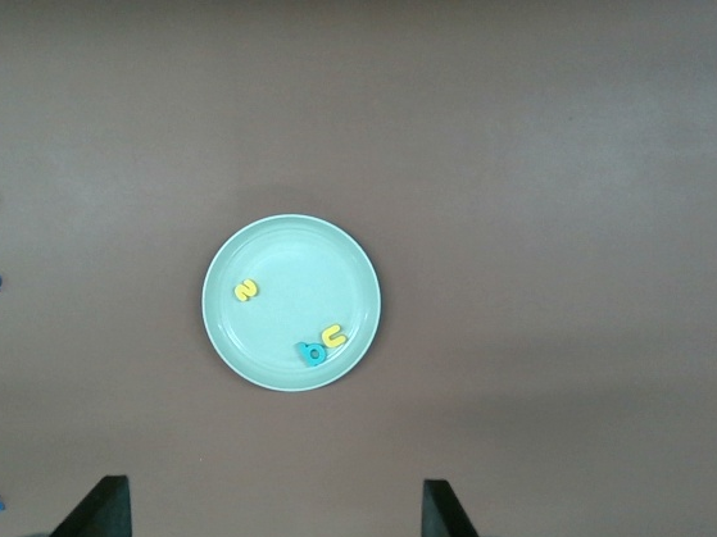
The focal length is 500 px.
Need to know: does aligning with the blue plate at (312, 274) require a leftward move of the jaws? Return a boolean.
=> false
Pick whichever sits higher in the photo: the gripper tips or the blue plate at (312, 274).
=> the blue plate at (312, 274)
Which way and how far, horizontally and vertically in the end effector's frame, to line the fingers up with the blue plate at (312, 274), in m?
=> right by 0.013 m and up by 0.052 m
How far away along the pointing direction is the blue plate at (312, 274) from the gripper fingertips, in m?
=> 0.413 m
